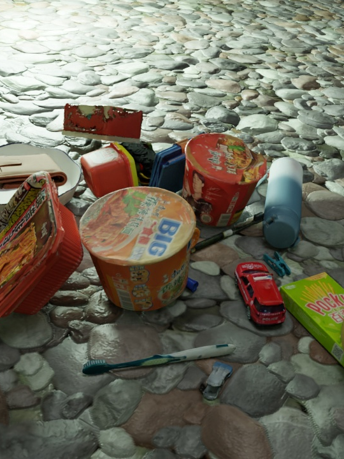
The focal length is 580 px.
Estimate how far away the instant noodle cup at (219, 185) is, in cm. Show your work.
Opposite edges: (220, 133), (220, 227)
Actual size across the line of sight ≈ 15.7 cm
Size in the image = 227 − 133 = 94 px
Depth = focal length × actual size / size in the image = 580 × 15.7 / 94 = 96.9 cm
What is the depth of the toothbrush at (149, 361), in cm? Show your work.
Opposite edges: (82, 369), (235, 349)
Actual size across the line of sight ≈ 19.0 cm
Size in the image = √((235 − 82)² + (369 − 349)²) = 154 px
Depth = focal length × actual size / size in the image = 580 × 19.0 / 154 = 71.6 cm
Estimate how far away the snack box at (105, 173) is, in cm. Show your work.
Opposite edges: (83, 176), (134, 161)
Actual size across the line of sight ≈ 9.2 cm
Size in the image = √((134 − 83)² + (176 − 161)²) = 53 px
Depth = focal length × actual size / size in the image = 580 × 9.2 / 53 = 100.7 cm
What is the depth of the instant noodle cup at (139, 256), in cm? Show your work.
Opposite edges: (139, 186), (139, 311)
Actual size across the line of sight ≈ 16.8 cm
Size in the image = 311 − 186 = 125 px
Depth = focal length × actual size / size in the image = 580 × 16.8 / 125 = 78.0 cm
